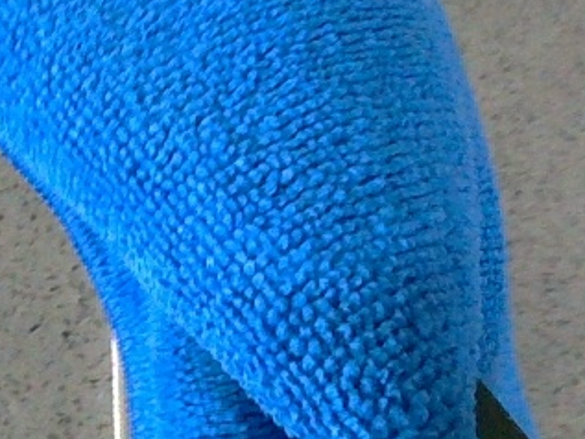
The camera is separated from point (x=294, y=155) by 79 millimetres.
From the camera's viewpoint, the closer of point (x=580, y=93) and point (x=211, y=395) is point (x=211, y=395).
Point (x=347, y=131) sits 81 millimetres from the camera.
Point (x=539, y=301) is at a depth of 283 millimetres.
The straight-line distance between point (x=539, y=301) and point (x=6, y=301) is 198 millimetres.
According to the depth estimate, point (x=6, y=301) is 263 millimetres from the camera.
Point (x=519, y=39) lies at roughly 315 millimetres from the camera.
